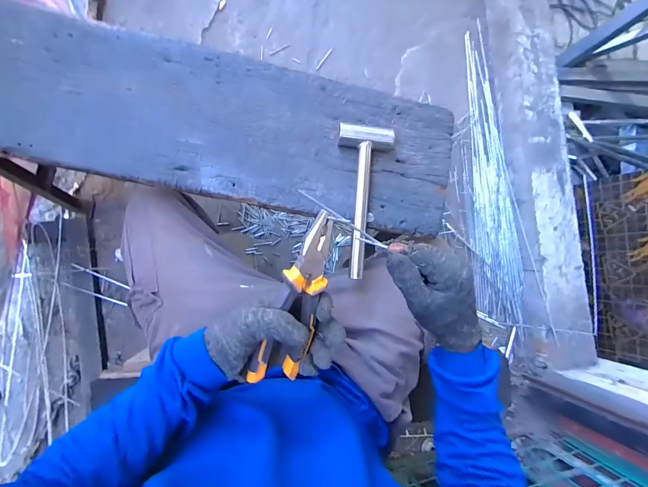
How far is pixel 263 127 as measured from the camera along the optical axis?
1.789 feet

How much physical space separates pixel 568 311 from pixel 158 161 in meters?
1.155

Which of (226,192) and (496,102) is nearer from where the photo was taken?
(226,192)

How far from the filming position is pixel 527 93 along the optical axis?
99.5 cm

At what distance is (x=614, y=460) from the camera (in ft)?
2.541

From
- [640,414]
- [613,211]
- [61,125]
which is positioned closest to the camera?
[61,125]

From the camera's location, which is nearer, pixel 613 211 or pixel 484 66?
pixel 613 211

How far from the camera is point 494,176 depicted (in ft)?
3.445

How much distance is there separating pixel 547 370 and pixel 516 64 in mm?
947

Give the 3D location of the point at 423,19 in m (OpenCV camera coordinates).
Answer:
(0.330, -0.741, 1.062)

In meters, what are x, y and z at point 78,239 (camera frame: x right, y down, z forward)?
(-0.634, -0.010, 0.826)

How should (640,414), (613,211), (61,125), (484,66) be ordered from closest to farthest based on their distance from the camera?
(61,125), (640,414), (613,211), (484,66)

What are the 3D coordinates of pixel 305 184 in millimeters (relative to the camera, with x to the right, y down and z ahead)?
(-32, -100, 547)

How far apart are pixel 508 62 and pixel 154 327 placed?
122.9 cm

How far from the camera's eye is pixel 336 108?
1.868 feet

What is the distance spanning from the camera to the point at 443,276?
353 mm

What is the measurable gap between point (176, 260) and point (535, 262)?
992mm

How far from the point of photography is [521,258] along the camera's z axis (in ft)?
3.309

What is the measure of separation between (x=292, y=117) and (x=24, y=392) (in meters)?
0.908

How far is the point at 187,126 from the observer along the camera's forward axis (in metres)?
0.526

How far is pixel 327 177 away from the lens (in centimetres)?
55.4

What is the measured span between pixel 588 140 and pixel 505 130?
42.2cm

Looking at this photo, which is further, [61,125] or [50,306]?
[50,306]
